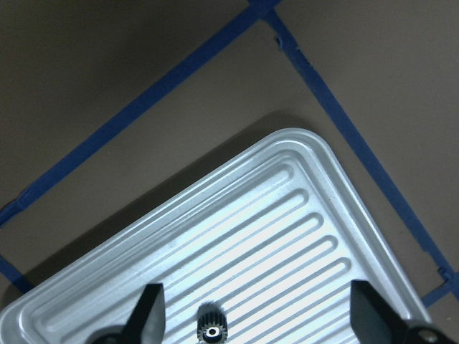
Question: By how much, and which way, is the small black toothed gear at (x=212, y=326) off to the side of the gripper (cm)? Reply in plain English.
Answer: For the fingers to line up with the small black toothed gear at (x=212, y=326), the hand should shift 2.5 cm to the left.

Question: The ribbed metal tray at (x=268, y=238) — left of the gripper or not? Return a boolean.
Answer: False

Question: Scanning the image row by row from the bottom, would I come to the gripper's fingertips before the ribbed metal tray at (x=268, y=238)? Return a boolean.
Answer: True.

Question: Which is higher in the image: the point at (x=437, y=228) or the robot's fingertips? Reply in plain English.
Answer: In the image, the point at (x=437, y=228) appears higher than the robot's fingertips.

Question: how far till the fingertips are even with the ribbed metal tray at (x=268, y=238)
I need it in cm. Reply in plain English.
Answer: Counting only the direction the gripper points, the ribbed metal tray at (x=268, y=238) is ahead of the jaw tips by 6.8 cm.

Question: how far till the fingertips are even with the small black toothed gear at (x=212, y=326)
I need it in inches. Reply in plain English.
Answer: For the fingertips to be even with the small black toothed gear at (x=212, y=326), the arm must advance 2.5 in.

